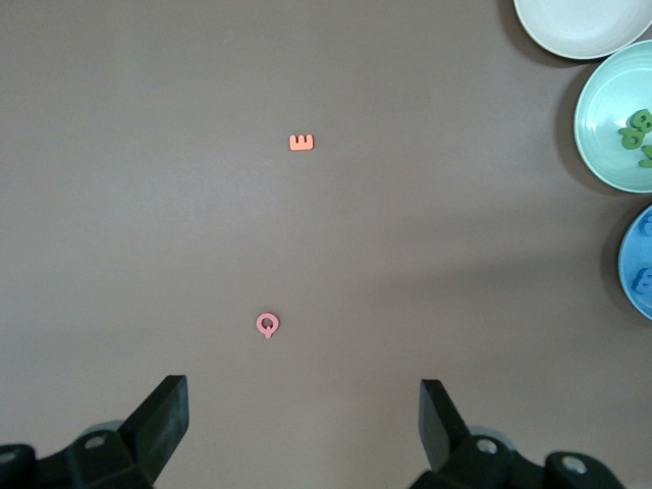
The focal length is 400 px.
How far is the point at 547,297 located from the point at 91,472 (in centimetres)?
61.9

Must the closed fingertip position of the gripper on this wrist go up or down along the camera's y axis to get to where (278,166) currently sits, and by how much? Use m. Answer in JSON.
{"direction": "up", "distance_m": 0.181}

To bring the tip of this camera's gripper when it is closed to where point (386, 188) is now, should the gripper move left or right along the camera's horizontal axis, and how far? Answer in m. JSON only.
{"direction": "right", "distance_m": 0.093}

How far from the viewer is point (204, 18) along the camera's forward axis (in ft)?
1.79

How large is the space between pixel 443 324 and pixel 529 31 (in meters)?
0.42

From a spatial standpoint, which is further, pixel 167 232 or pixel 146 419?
pixel 167 232

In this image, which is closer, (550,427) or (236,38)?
(236,38)

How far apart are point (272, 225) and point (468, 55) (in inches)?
14.30

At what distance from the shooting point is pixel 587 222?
1.863 feet

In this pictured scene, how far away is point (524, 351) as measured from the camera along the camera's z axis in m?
0.59

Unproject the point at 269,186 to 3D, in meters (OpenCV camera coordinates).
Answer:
(-0.087, -0.090, 0.573)

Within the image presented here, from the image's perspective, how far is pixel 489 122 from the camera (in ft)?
1.82

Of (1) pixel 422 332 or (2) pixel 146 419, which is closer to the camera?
(2) pixel 146 419

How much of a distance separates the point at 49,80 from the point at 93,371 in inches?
17.25

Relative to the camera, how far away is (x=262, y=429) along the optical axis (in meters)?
0.62

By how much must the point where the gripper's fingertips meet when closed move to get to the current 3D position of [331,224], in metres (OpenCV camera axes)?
(0.014, -0.098, 0.413)

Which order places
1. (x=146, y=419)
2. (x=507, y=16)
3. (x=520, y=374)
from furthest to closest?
(x=520, y=374), (x=507, y=16), (x=146, y=419)

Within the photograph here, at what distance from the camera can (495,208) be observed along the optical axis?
1.866 ft

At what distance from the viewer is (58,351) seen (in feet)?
2.01

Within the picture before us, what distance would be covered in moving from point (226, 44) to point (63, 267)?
411 mm

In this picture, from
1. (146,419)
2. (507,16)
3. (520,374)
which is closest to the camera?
(146,419)

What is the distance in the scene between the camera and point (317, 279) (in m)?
0.59

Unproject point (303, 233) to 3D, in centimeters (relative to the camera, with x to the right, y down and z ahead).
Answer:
(-3.8, -2.2, 58.0)

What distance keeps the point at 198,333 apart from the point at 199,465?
0.724ft

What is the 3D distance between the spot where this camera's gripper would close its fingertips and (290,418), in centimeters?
49.9

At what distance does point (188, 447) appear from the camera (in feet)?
2.06

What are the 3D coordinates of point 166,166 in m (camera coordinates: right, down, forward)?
(-0.237, -0.120, 0.573)
